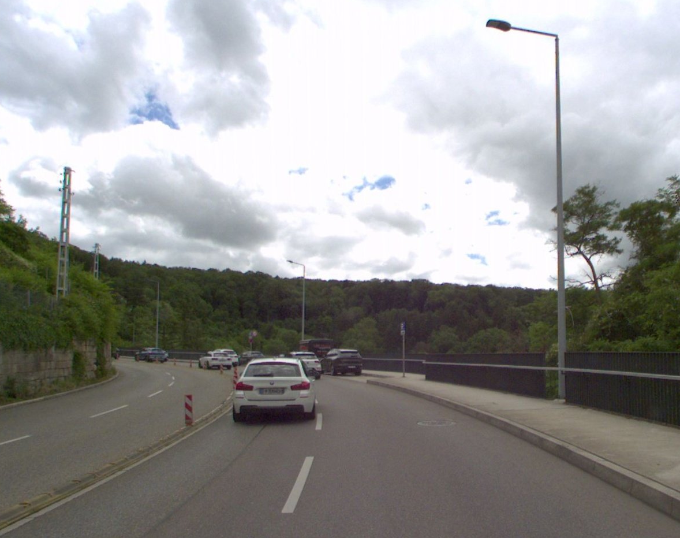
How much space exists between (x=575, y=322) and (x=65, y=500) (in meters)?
22.6

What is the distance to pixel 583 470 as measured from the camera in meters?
6.53

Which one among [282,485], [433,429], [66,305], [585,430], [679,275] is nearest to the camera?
[282,485]

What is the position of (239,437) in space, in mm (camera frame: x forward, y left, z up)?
(10419, 1810, -3121)

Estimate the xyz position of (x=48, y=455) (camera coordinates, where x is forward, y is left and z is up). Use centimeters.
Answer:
(943, 466, -301)

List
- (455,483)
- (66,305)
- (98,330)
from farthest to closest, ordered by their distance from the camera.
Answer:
(98,330), (66,305), (455,483)

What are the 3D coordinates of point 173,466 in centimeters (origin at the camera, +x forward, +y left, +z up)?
(799, 231, -278)

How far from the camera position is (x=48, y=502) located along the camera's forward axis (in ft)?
20.2

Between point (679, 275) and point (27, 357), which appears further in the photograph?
point (27, 357)

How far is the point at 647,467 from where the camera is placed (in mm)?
5734

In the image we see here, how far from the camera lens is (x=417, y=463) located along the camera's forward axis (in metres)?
7.42

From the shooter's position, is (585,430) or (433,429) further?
(433,429)

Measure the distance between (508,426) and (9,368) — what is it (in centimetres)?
1585

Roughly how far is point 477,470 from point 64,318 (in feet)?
70.4

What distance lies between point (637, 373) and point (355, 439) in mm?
5547

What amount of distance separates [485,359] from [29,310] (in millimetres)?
16057

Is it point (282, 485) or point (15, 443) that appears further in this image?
point (15, 443)

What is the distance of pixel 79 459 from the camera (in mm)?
8910

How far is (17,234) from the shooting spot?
102 feet

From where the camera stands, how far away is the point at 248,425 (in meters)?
12.2

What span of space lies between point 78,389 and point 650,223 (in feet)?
81.7

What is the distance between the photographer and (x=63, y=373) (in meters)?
23.5

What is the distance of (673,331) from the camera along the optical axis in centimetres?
1319
